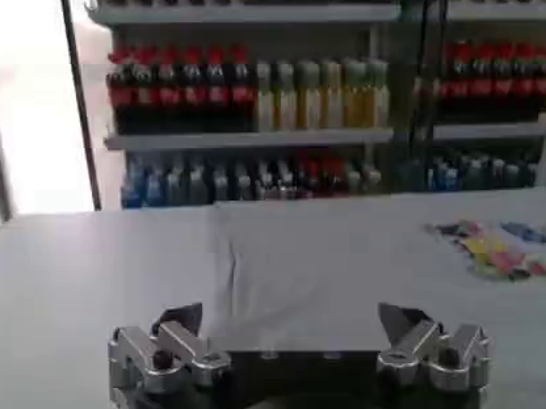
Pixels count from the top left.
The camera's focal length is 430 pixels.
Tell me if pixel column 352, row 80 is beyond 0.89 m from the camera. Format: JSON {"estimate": true}
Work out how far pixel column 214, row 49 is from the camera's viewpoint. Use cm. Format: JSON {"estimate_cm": 136.1}
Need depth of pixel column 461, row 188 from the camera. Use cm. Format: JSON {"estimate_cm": 147.9}
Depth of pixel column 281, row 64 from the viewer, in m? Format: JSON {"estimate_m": 1.346}
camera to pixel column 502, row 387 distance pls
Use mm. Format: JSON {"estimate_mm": 295}
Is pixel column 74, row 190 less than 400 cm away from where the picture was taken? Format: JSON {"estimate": true}
